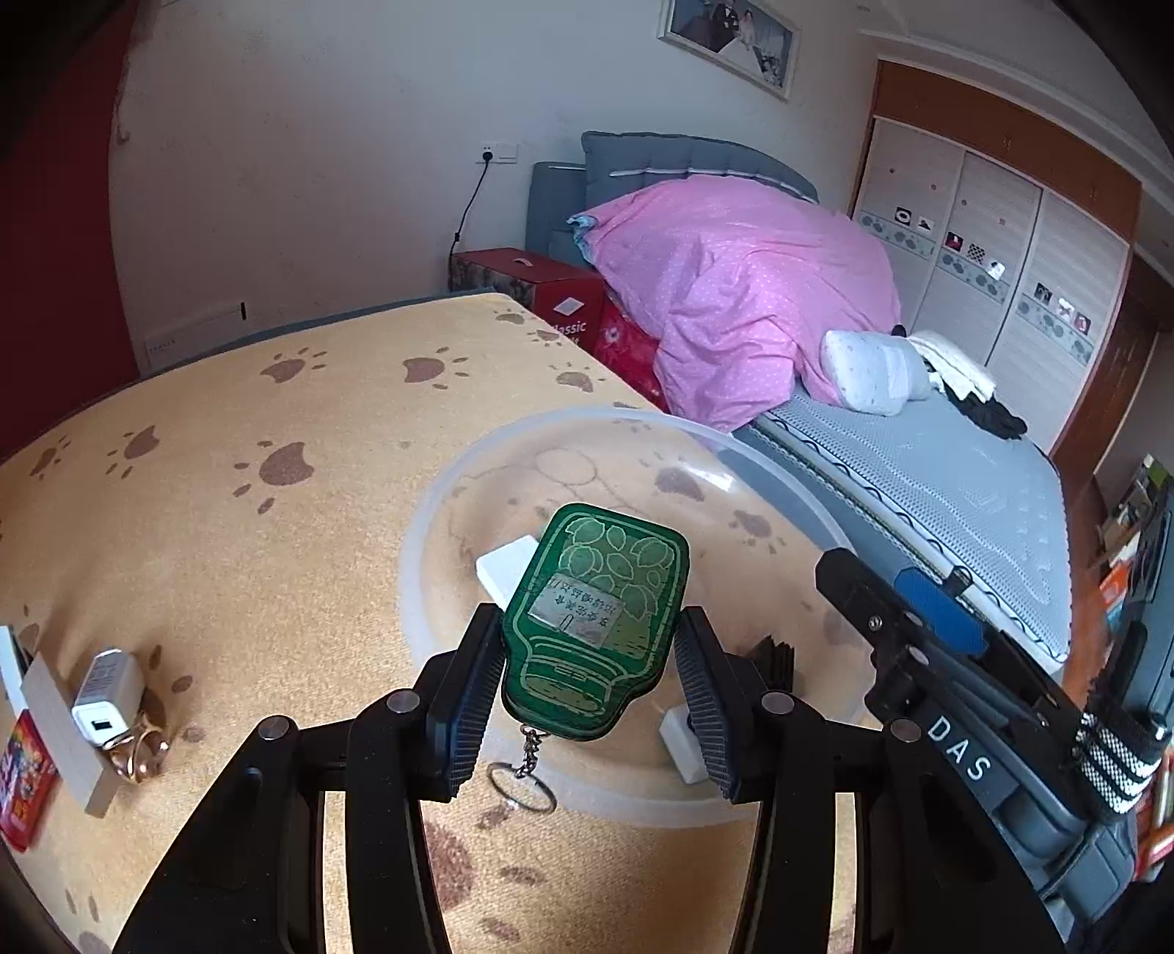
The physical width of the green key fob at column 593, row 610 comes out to 4.1 cm.
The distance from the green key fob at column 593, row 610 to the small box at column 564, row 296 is 130.3 cm.
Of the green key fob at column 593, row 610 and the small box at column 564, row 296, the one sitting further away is the small box.
